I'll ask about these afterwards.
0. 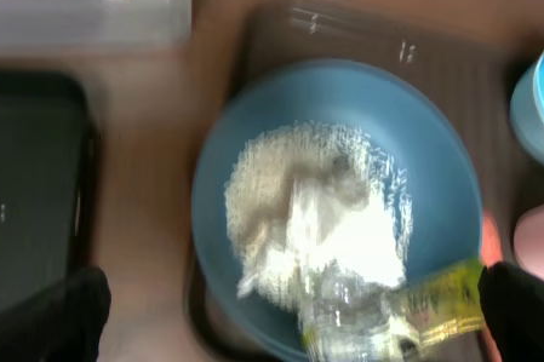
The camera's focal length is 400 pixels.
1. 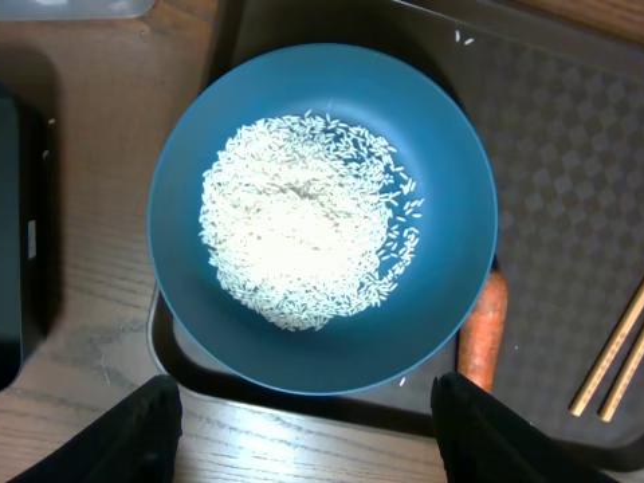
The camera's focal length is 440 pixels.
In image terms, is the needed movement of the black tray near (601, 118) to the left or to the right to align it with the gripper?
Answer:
left
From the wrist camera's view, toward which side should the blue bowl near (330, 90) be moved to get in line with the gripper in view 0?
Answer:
left
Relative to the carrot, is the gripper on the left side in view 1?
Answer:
yes
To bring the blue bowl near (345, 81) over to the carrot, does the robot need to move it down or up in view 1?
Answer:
down
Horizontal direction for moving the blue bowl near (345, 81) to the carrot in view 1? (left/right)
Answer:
right
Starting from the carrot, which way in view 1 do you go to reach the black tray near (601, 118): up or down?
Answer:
up
